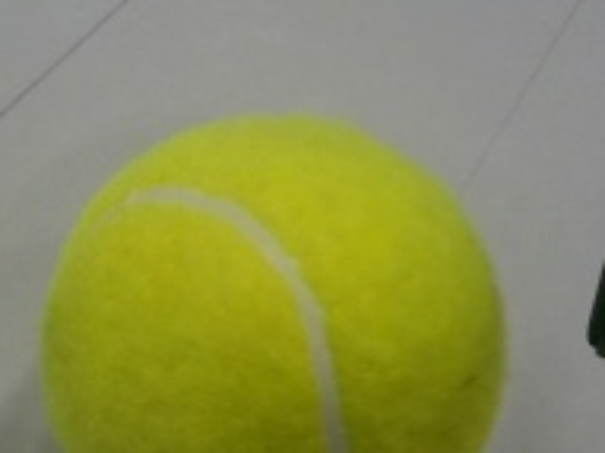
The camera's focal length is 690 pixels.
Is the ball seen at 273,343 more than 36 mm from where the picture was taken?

yes

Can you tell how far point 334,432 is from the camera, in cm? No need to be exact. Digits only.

7

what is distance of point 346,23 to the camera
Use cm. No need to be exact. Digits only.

18

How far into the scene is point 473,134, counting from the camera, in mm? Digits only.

176

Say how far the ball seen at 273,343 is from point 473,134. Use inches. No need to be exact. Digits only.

5

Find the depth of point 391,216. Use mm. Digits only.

80

